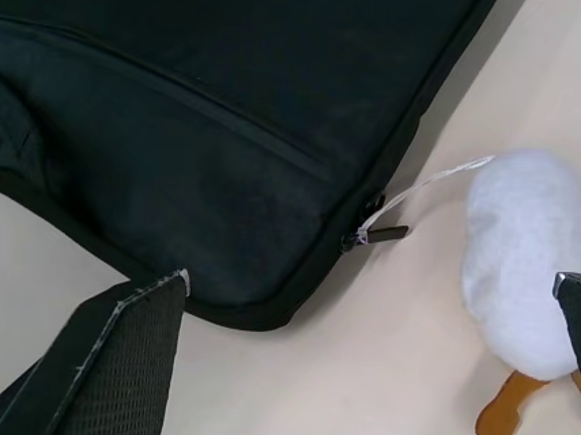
What is the depth value of the spot at <361, 394>, in cm? Return JSON. -> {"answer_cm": 22.2}
Please tell me the depth of the spot at <470, 268> as seen from the camera. Give it in cm. Return JSON. -> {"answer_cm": 20.4}
Tell me the distance between the camera and the spot at <147, 101>. Give it in cm. Return JSON. -> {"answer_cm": 26.2}
Tell me the distance from the viewpoint to the spot at <502, 379>. Give it in cm. Return JSON. -> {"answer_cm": 20.3}
How far does the spot at <12, 53> lie from the point of view of this shot, in cm? Return JSON. -> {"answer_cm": 31.1}
The spot at <89, 152> vs the spot at <513, 277>, which is nearer the lens? Return JSON. -> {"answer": "spot at <513, 277>"}
